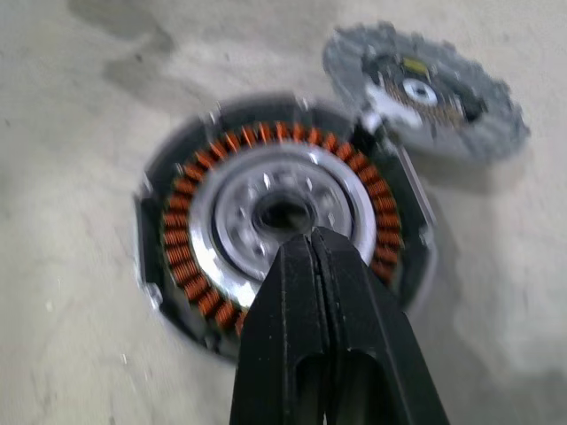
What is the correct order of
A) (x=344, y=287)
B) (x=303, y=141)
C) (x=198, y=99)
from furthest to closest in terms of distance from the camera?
(x=198, y=99), (x=303, y=141), (x=344, y=287)

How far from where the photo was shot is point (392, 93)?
5.94 inches

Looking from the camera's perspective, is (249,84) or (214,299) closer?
(214,299)

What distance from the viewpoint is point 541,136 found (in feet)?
0.555

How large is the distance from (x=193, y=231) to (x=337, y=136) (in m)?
0.067

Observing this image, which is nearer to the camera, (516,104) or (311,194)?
(311,194)

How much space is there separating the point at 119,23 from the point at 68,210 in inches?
4.36

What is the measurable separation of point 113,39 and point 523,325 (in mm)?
228

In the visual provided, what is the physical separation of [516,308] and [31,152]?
0.685 ft

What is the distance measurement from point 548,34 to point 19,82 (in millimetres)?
291

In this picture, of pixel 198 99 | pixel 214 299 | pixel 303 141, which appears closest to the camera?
pixel 214 299

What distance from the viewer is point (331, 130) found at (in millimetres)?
138

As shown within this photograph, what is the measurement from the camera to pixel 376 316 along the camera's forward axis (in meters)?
0.062

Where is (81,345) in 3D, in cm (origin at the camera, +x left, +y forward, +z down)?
(6.9, 12.0, 4.6)

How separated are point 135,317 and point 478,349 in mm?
124

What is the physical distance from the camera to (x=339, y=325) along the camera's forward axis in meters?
0.061

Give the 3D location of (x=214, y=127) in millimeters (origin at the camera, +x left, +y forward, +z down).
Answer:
(24, 131, -32)

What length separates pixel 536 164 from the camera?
0.530 feet

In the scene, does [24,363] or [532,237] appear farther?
[532,237]

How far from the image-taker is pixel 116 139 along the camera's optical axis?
0.158m

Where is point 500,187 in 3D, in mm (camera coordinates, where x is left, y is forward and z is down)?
(-98, 154, -11)

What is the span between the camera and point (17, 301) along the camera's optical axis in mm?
122

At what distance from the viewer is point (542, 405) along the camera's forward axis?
0.117 m
